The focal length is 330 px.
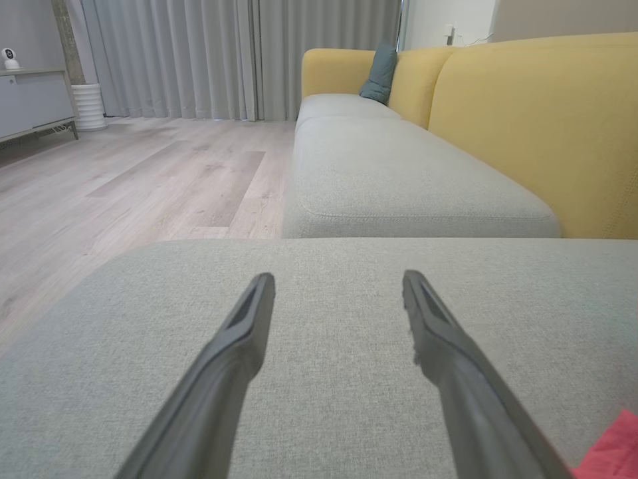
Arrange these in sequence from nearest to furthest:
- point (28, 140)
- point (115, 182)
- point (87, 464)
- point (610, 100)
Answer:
point (87, 464), point (610, 100), point (115, 182), point (28, 140)

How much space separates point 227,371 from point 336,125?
1.271 meters

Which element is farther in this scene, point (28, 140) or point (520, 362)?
point (28, 140)

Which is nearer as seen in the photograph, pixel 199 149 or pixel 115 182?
pixel 115 182

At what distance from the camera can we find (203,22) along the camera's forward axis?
322.9cm

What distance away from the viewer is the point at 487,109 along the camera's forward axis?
3.328ft

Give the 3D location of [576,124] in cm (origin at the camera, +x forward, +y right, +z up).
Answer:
(64.8, 54.1, 24.4)

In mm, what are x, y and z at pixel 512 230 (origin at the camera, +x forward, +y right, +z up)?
(611, 378, 18)

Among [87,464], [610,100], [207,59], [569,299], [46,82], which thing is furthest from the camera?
[207,59]

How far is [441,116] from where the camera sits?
4.550 feet

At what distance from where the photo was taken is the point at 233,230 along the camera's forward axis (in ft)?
4.206

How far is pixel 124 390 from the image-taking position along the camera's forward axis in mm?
227

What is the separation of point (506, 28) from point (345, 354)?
5.867ft

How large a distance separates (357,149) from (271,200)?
0.733 meters

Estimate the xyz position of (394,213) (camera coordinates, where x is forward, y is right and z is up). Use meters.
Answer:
(0.605, 0.142, 0.049)

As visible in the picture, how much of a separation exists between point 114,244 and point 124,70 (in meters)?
3.107

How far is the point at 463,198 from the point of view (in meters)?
0.637

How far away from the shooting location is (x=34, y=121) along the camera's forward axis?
2.164 meters

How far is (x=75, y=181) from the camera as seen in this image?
1.721 m

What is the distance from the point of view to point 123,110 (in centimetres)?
357.4

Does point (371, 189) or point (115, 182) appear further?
point (115, 182)

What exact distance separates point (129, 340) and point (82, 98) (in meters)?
3.284

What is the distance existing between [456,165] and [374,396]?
73.6 cm
